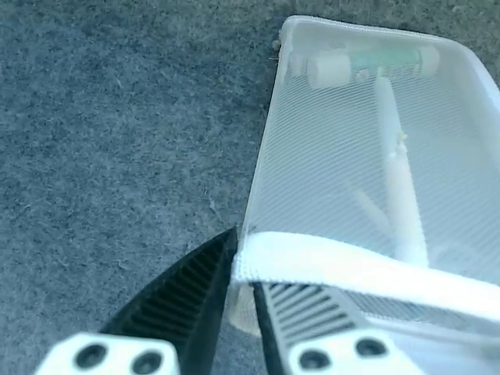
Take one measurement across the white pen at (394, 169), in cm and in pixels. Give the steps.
Actual size ≈ 1.8 cm
Edges: (383, 171), (409, 167)
Apparent size = sqrt((409 - 383)^2 + (171 - 167)^2) = 26 px
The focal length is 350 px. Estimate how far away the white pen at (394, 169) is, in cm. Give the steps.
Distance from the camera = focal length * actual size / apparent size = 350 * 1.8 / 26 = 24.2 cm
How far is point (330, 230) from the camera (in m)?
0.235
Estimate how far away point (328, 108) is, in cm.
24.3
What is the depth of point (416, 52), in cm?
24.5
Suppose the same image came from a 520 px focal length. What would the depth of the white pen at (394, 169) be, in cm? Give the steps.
Distance from the camera = focal length * actual size / apparent size = 520 * 1.8 / 26 = 36.0 cm
